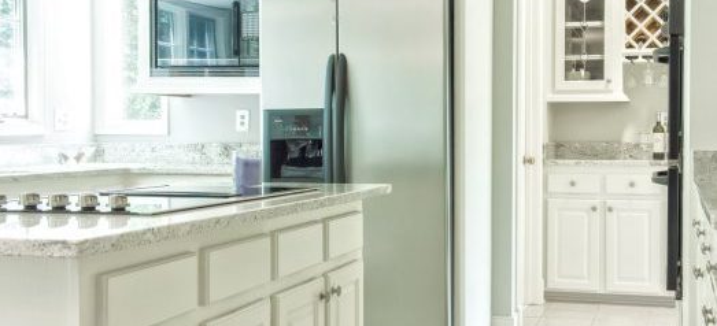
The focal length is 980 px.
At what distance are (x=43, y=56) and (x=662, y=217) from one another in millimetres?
3779

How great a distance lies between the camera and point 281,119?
14.6 feet

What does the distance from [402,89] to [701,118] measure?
1.35 m

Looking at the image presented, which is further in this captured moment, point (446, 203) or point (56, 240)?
point (446, 203)

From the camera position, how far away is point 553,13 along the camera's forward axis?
631 cm

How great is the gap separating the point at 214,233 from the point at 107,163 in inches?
141

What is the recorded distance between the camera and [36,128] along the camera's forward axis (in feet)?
18.0

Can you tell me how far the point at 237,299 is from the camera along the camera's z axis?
225 centimetres

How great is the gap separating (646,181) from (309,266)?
3.78m

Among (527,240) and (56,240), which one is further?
(527,240)

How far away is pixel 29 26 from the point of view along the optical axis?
18.0 feet

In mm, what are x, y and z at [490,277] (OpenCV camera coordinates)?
(668, 581, 4944)

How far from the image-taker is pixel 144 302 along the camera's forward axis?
183cm

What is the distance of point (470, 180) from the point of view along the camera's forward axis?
4.40 metres

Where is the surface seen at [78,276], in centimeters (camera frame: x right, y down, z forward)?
(-47, 19, 165)

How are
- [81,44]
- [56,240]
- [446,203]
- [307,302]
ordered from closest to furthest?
1. [56,240]
2. [307,302]
3. [446,203]
4. [81,44]

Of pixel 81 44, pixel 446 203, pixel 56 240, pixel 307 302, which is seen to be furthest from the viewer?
pixel 81 44

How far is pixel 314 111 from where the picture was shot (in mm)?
4377

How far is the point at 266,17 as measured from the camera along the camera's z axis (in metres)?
4.44

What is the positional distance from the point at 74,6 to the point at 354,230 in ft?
10.9

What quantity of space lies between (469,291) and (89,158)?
2.51m

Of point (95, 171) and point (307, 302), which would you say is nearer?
point (307, 302)

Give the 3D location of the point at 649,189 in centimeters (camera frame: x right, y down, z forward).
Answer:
(178, 16, 597)
